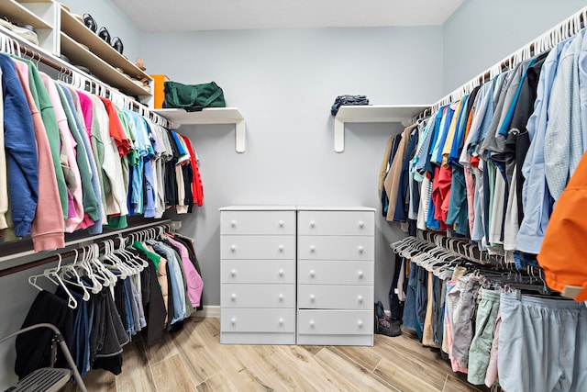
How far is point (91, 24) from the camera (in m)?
1.53
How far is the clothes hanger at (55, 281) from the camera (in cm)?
123.5
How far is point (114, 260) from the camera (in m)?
1.52
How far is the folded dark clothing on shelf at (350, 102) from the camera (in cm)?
207.4
